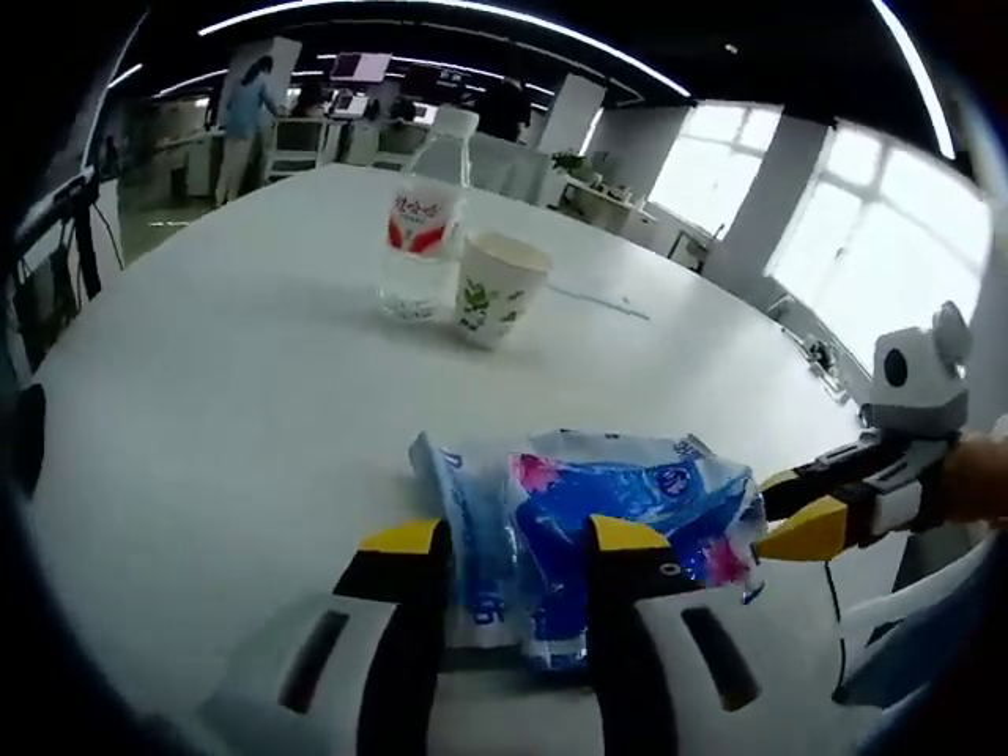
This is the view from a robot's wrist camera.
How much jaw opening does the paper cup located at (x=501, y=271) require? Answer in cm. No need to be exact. approximately 6 cm
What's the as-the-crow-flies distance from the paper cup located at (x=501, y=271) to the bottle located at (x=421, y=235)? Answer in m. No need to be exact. approximately 0.06 m
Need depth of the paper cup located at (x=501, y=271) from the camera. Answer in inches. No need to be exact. approximately 9 in
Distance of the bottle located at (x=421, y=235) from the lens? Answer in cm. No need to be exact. approximately 22 cm
